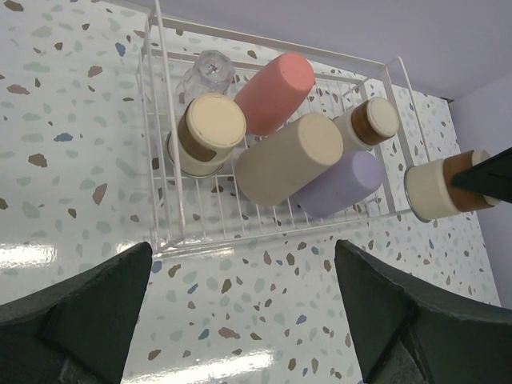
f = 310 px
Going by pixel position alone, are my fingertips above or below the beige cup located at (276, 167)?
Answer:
Below
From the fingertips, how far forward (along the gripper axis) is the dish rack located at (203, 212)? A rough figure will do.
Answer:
7 inches
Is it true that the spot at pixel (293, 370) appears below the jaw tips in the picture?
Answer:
Yes
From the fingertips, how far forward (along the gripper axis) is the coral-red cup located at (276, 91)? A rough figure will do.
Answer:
10 inches
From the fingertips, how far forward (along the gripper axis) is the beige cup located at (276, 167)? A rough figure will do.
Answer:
7 inches
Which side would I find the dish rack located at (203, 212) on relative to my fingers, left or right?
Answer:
Left
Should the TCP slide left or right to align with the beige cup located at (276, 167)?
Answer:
Right
